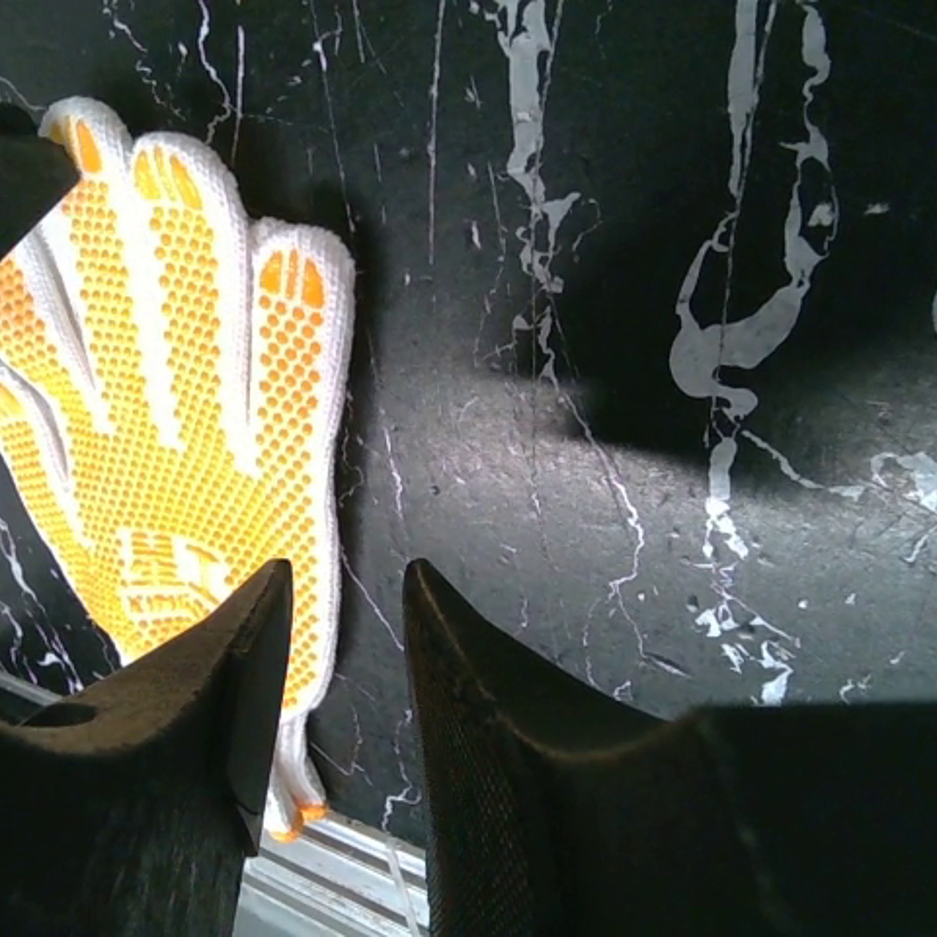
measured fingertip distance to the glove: 86 mm
